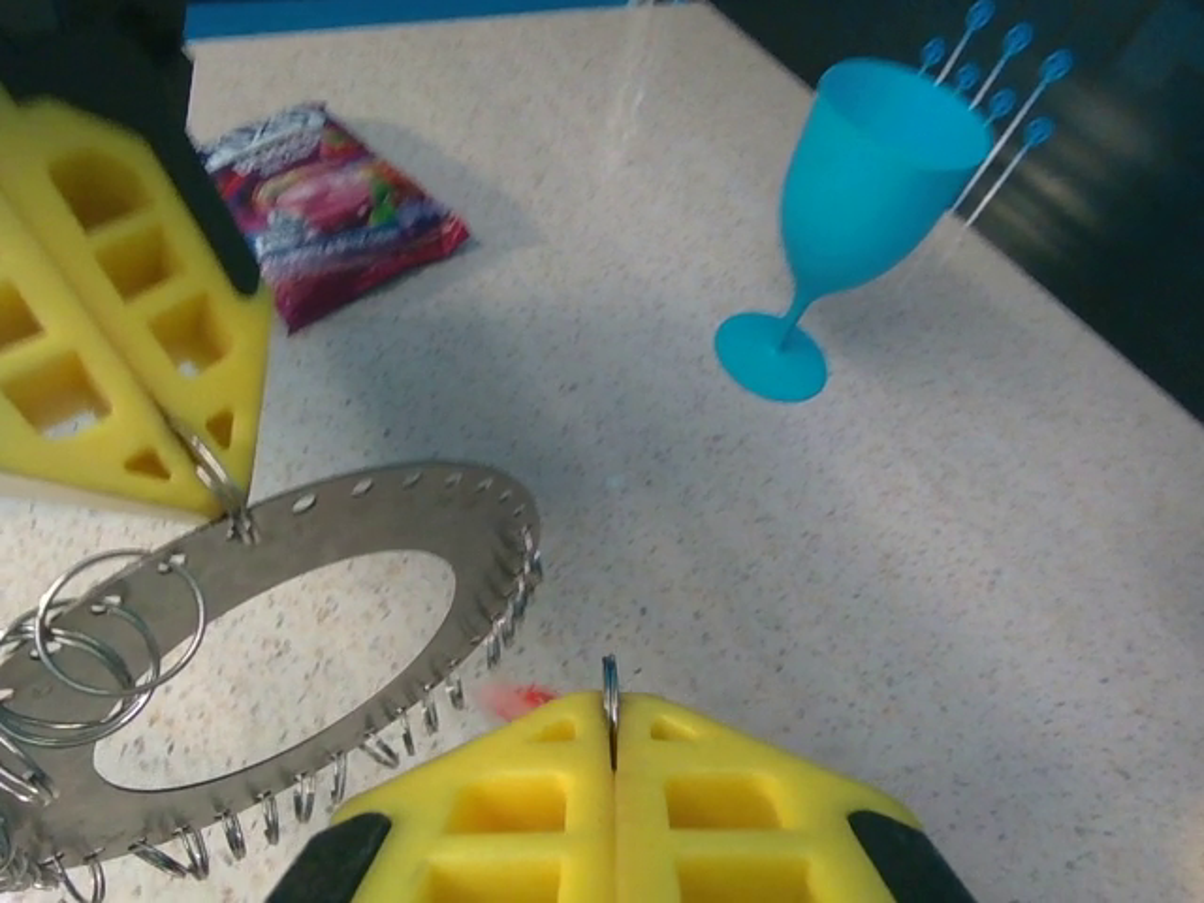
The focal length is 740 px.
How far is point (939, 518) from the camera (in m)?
0.417
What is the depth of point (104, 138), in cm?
10.2
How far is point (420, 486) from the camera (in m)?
0.158
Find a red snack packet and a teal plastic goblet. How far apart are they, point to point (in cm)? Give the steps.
Red snack packet: pixel (330, 209), depth ≈ 41.3 cm
Teal plastic goblet: pixel (856, 209), depth ≈ 33.3 cm
Offset in the image plane ≈ 27.1 cm
Depth offset = 41.3 - 33.3 = 8.0 cm
Total distance = sqrt(offset in the image plane^2 + depth offset^2) = sqrt(27.1^2 + 8.0^2) = 28.3 cm
